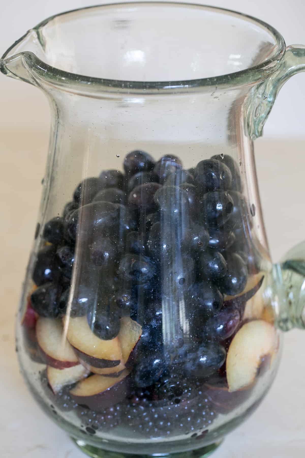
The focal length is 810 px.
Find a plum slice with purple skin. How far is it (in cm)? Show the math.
Pixel: (245, 294)
Opposite edges: (224, 308), (263, 275)
Apparent size = sqrt((263 - 224)**2 + (308 - 275)**2) = 51 px
True size ~ 2.6 cm
Depth = focal length * true size / apparent size = 810 * 2.6 / 51 = 41.3 cm
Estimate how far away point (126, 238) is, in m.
0.391
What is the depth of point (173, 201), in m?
0.392
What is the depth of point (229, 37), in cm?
50.1
